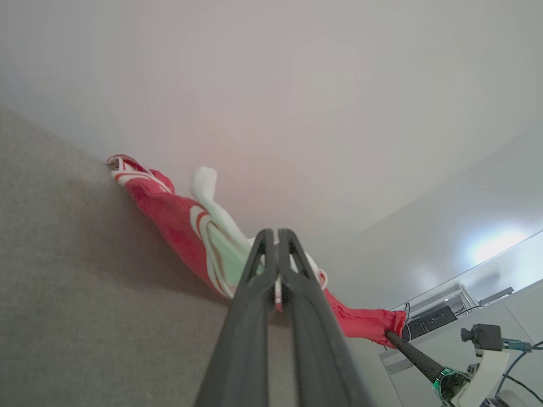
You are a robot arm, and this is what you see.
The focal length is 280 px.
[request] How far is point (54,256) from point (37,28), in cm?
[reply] 26.0 centimetres or so.
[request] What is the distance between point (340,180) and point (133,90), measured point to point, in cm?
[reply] Approximately 38.1 centimetres.
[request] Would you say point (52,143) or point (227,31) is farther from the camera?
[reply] Point (227,31).
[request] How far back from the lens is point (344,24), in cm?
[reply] The depth is 34.6 centimetres.
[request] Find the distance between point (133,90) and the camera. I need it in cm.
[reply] 34.5 centimetres or so.
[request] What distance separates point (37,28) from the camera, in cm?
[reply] Roughly 27.8 centimetres.
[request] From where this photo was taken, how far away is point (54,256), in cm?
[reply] Point (54,256) sits about 18.0 centimetres away.
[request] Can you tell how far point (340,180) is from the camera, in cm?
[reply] That's 54.6 centimetres.
